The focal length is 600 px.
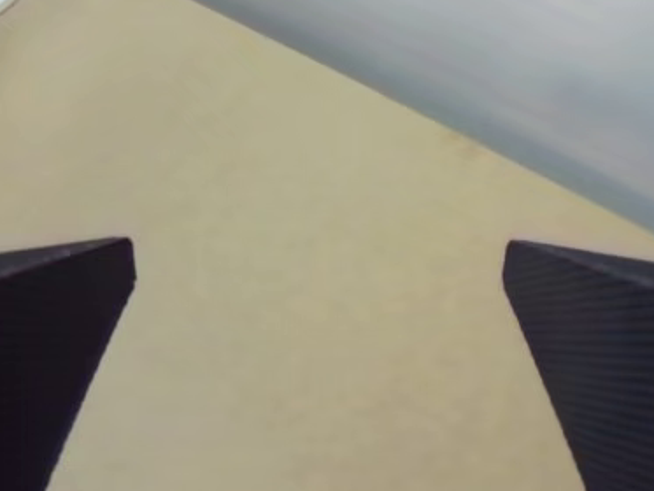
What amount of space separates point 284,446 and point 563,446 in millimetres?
189

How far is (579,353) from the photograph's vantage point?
8.5 centimetres

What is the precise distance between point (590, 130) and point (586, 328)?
581 mm

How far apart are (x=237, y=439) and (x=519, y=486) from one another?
19.0 centimetres

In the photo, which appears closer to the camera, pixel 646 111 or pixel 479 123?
pixel 646 111

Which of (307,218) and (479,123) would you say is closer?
(307,218)

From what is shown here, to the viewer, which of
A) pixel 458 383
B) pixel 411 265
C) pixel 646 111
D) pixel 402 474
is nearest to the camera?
pixel 402 474

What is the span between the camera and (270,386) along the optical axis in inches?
16.35

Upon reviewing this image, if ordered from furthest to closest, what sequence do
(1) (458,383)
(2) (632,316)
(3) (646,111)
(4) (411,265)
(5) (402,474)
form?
(3) (646,111), (4) (411,265), (1) (458,383), (5) (402,474), (2) (632,316)

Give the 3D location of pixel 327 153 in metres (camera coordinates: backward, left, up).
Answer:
(-0.538, 0.000, 0.083)

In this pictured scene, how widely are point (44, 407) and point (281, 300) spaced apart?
0.375 meters

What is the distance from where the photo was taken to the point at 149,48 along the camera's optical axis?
62.0 centimetres

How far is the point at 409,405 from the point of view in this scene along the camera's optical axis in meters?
0.408

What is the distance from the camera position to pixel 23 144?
1.755 ft

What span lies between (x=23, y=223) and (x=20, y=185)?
0.155 ft

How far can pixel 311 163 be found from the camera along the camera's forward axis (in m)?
0.529

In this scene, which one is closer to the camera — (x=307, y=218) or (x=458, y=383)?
(x=458, y=383)

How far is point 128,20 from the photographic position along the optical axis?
2.137ft

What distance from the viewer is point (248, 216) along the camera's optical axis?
1.628 ft

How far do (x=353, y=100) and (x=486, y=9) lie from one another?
0.173 m

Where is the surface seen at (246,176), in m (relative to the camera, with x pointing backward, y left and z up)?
(-0.520, 0.070, 0.059)

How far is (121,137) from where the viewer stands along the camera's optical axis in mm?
544

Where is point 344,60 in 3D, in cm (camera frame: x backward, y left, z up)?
(-76.6, -2.3, 24.2)
